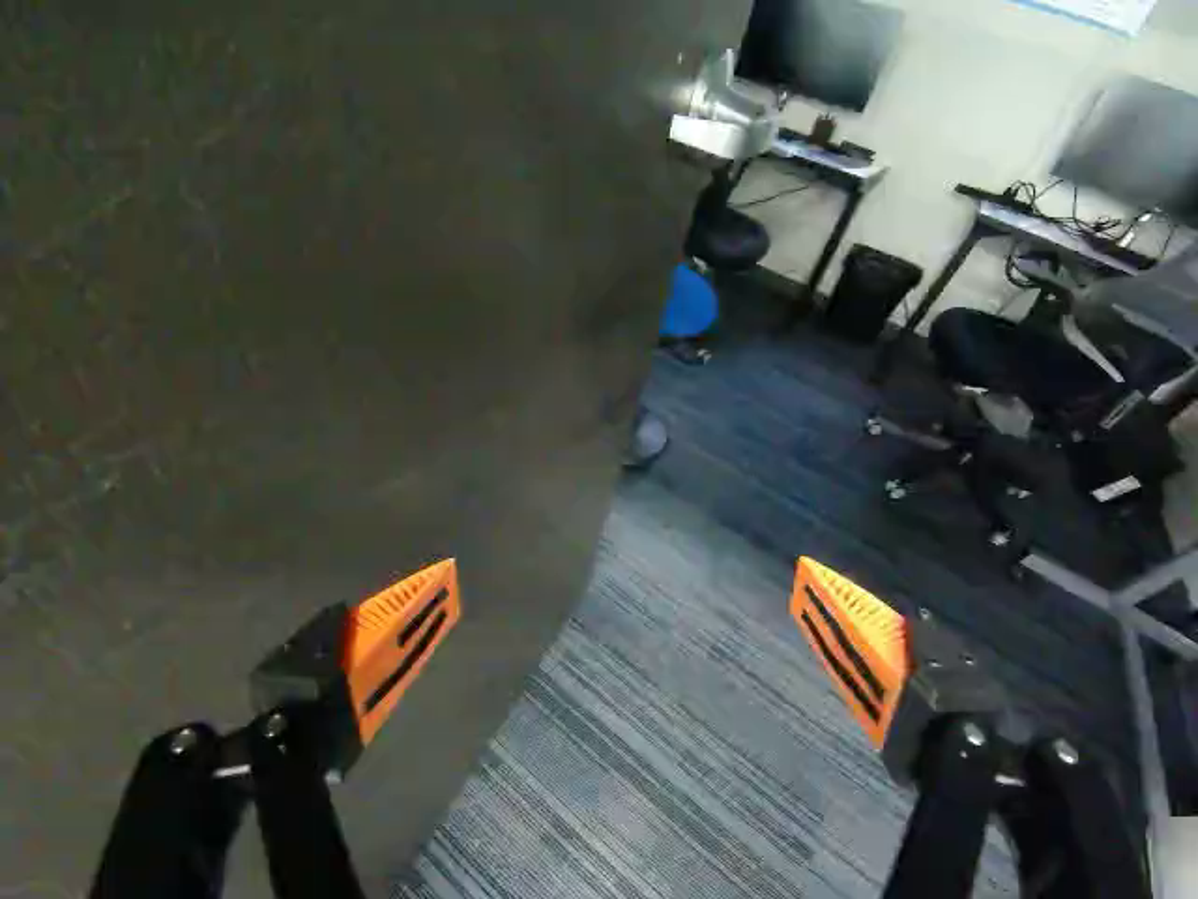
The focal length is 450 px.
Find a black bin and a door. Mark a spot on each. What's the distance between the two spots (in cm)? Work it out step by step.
Black bin: at (871, 294), depth ≈ 230.8 cm
Door: at (337, 283), depth ≈ 16.4 cm
Gap across the image ≈ 164.9 cm
Depth gap = 230.8 − 16.4 = 214.4 cm
Total distance = √(gap across the image² + depth gap²) = √(164.9² + 214.4²) = 270.5 cm
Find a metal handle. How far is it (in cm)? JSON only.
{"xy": [729, 105], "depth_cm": 34.9}
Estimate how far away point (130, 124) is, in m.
0.10
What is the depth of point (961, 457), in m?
1.65
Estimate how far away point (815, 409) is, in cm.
193.7
